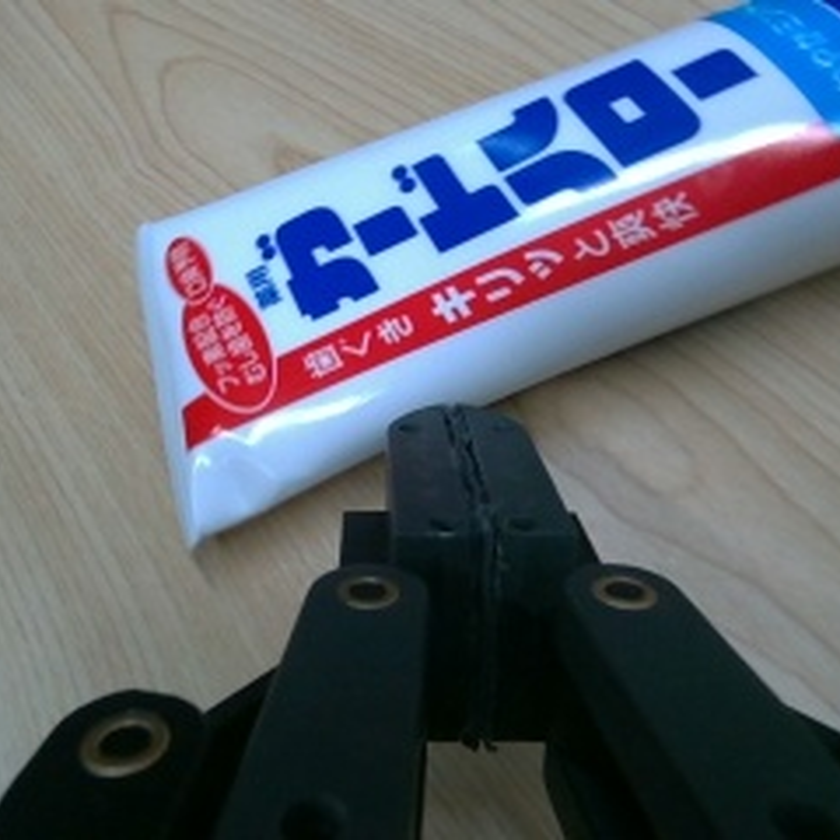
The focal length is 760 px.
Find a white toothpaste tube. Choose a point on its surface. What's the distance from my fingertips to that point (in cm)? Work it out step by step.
Where the fingertips would meet: pixel (447, 463), depth ≈ 11.2 cm
White toothpaste tube: pixel (477, 253), depth ≈ 11.0 cm
Ahead = object depth − fingertip depth = 11.0 − 11.2 = -0.2 cm
Right of the fingertips ≈ 0.4 cm
Down from the fingertips ≈ -3.0 cm
Straight-line distance = √(ahead² + right² + down²) = √((-0.2)² + 0.4² + (-3.0)²) = 3.0 cm
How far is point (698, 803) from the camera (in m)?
0.047
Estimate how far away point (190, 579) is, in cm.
11.5
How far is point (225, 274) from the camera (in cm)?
11.8
